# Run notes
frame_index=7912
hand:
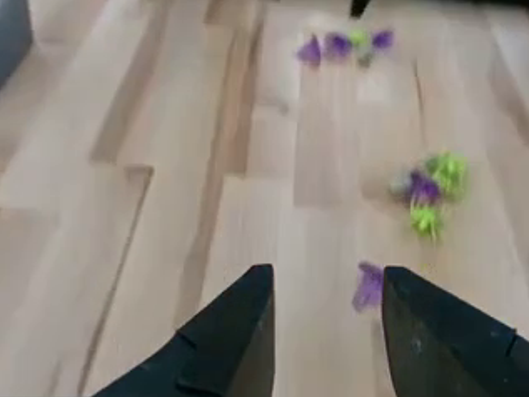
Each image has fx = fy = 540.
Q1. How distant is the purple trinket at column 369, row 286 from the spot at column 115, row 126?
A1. 19.8 centimeters

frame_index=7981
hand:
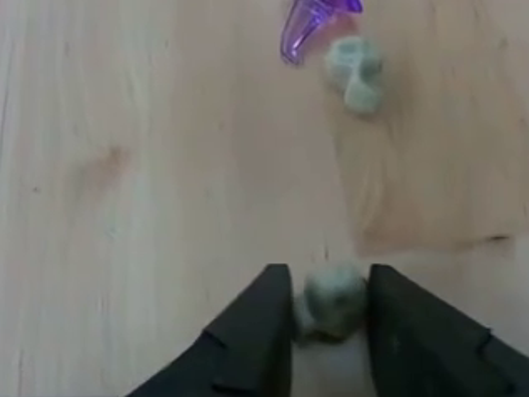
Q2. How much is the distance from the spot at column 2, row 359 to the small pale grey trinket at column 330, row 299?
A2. 6.9 centimeters

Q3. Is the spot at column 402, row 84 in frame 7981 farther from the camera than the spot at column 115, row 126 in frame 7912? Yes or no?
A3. No

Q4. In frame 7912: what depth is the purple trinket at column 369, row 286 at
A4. 28.9 centimeters

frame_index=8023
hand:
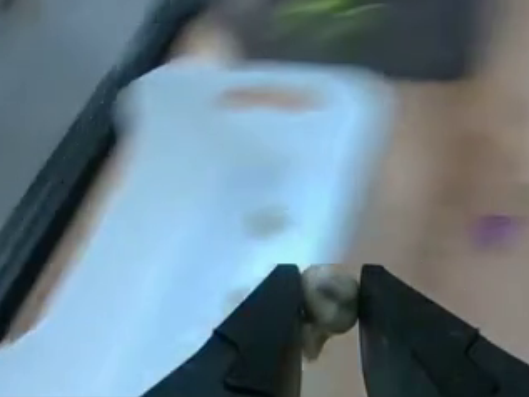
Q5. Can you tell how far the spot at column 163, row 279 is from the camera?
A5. 31.2 centimeters

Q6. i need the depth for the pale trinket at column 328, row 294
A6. 10.6 centimeters

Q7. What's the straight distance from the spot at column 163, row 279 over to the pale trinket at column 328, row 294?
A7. 22.0 centimeters

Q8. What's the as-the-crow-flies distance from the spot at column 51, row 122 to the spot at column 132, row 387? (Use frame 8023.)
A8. 175.0 centimeters

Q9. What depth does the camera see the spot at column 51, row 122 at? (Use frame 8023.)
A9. 186.4 centimeters

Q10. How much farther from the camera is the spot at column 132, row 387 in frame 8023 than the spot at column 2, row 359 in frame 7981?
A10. 16.9 centimeters

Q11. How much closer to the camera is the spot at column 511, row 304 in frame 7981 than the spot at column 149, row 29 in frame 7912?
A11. 34.4 centimeters

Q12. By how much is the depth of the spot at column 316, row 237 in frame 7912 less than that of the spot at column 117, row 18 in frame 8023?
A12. 175.8 centimeters

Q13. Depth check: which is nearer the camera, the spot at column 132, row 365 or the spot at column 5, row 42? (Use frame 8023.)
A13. The spot at column 132, row 365

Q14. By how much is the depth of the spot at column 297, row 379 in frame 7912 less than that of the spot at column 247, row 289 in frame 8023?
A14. 4.1 centimeters

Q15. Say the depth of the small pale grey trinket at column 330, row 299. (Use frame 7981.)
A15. 10.7 centimeters

